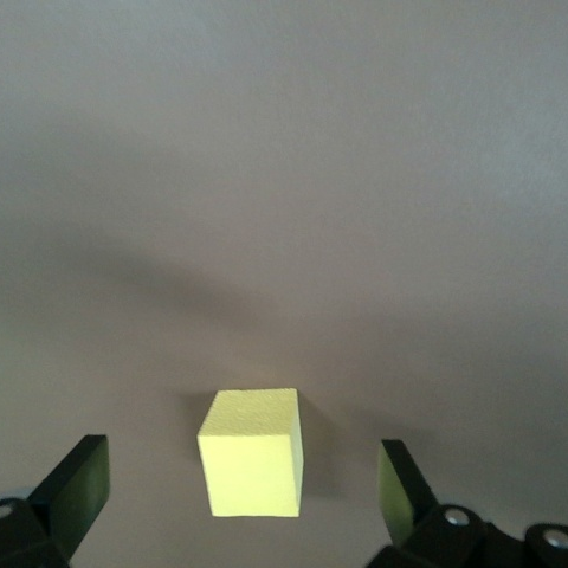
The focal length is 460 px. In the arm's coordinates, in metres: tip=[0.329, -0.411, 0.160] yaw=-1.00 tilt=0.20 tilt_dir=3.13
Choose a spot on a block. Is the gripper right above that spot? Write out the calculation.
Block: at (250, 434)
Spot straight below the gripper: (285, 317)
Error right in the picture: about -0.018 m
Error up in the picture: about -0.057 m
Picture right, in the arm's axes = (cos(yaw), sin(yaw)) = (cos(-1.00), sin(-1.00)) = (0.540, -0.841)
Picture up, in the arm's axes = (-sin(yaw), cos(yaw)) = (0.841, 0.540)
Move = error right * picture right + error up * picture up = -0.018 * (0.540, -0.841) + (-0.057) * (0.841, 0.540) = (-0.058, -0.016) m
Goal = tip + move = (0.329, -0.411) + (-0.058, -0.016) = (0.271, -0.427) m
Length of the move = sqrt((-0.058)^2 + (-0.016)^2) = 0.060 m
Lined up (within 0.02 m)? 0.060 >= 0.02, so no
